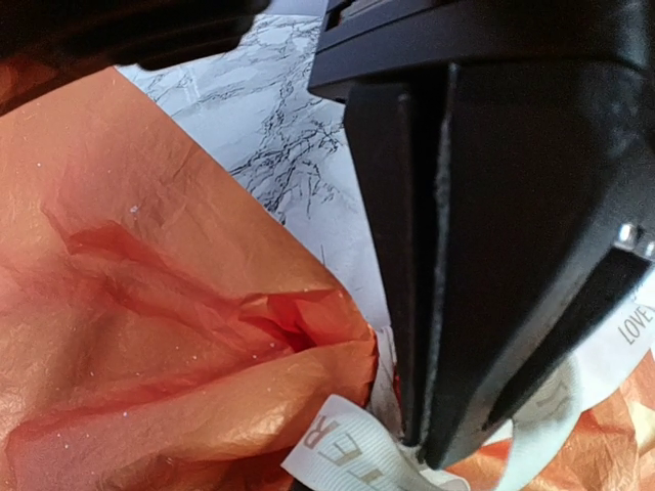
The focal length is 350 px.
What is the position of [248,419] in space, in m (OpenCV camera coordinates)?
(-0.024, 0.046, 0.086)

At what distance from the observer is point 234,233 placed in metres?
0.106

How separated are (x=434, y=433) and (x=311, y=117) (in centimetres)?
22.0

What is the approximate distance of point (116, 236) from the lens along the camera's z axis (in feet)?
0.380

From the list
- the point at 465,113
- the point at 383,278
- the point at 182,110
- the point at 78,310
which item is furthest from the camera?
the point at 182,110

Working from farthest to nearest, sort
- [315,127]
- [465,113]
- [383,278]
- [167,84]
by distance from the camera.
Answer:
[167,84], [315,127], [383,278], [465,113]

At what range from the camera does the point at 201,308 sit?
128 mm

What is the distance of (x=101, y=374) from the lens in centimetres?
10.5

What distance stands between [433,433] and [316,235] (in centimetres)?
12.5

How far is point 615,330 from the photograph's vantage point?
89 millimetres

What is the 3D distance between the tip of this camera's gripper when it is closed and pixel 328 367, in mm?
20

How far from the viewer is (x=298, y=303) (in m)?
0.110

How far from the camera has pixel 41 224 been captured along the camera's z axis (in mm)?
125

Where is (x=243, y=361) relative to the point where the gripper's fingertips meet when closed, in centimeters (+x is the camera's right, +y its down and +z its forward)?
(-3.5, -1.3, 2.8)

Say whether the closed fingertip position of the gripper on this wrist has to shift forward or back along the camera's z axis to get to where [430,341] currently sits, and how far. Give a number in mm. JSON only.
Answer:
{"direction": "back", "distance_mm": 37}

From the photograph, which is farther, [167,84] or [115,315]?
[167,84]

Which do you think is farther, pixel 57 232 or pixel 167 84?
pixel 167 84

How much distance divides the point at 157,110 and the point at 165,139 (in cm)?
1.4

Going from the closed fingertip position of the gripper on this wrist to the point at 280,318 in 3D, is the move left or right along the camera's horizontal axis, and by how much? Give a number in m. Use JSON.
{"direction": "left", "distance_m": 0.019}

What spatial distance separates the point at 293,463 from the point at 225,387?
32 mm

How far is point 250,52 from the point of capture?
30.4 centimetres

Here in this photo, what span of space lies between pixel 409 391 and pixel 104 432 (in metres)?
0.089

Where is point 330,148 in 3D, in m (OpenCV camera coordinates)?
(-0.002, -0.066, 0.212)

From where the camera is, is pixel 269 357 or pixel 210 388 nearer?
pixel 210 388

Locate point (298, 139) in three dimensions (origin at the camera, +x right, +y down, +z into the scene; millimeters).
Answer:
(-23, -74, 218)

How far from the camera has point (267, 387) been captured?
0.303 feet
